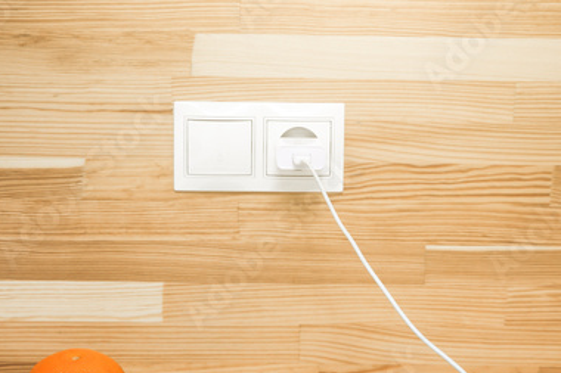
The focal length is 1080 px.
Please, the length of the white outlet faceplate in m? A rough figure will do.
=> Looks like 0.15m.
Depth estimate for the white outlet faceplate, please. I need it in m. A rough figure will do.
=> 0.95m from the camera.
